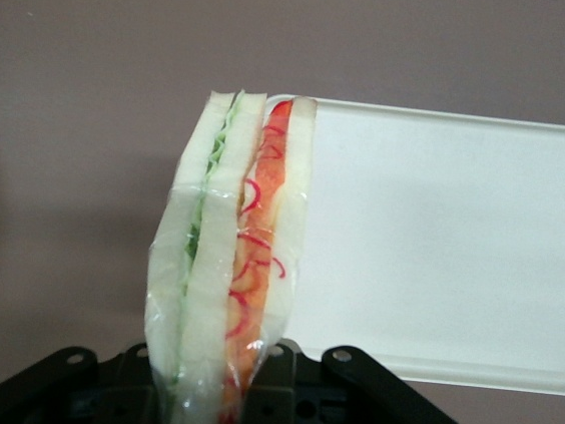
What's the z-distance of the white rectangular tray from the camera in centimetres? 38.8 cm
